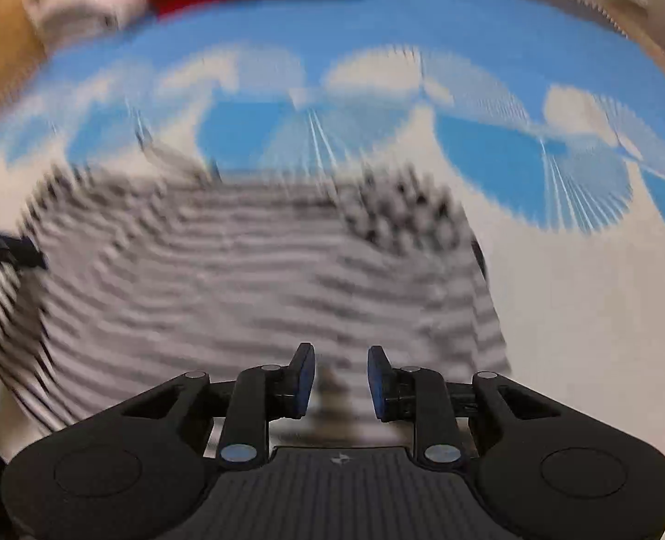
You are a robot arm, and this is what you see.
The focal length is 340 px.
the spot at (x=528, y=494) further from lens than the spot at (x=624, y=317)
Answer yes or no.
No.

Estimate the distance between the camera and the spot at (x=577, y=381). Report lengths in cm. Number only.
21.2

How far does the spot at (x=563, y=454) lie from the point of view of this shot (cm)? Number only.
4.9

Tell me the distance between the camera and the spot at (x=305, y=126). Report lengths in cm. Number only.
38.7

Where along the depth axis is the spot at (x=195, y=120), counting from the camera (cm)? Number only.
42.0

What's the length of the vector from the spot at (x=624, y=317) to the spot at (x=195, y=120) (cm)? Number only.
55.3

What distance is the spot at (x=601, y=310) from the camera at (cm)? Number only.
23.7

